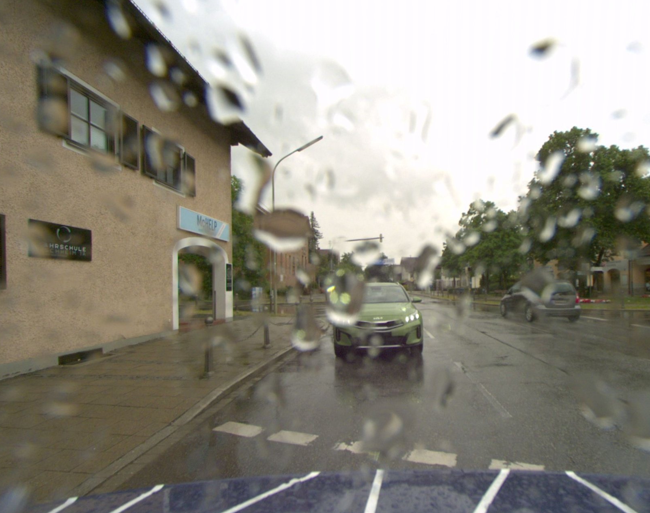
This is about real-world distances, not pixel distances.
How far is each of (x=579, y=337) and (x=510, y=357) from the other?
4.59m

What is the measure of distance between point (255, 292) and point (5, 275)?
32.5 metres

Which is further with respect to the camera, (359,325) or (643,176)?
(643,176)

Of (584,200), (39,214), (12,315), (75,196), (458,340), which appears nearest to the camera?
(12,315)

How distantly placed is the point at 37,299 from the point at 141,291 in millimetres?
2490

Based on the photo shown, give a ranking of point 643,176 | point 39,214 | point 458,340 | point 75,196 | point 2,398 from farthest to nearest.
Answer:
point 643,176 → point 458,340 → point 75,196 → point 39,214 → point 2,398

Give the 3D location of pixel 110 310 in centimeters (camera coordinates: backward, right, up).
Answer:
(-844, -433, -117)

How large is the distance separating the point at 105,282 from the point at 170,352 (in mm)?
2660

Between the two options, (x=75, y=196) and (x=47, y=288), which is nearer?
(x=47, y=288)

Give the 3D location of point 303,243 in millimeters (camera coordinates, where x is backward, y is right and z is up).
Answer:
(-66368, -3027, 2148)

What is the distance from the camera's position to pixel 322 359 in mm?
7948

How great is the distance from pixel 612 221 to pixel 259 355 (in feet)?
88.0

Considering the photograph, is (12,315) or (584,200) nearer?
(12,315)

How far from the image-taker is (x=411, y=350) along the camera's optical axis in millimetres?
6736

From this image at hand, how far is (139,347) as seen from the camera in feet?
30.0

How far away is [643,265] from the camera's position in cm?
3089

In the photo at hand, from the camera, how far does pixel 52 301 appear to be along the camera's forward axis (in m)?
7.19

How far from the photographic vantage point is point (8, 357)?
6.37 m

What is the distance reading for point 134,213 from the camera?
9.34 m

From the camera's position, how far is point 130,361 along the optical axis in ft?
26.3

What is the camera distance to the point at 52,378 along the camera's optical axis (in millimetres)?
6818

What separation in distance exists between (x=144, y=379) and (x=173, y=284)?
442 cm

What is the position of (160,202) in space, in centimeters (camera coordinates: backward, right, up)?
(-1025, -399, 132)
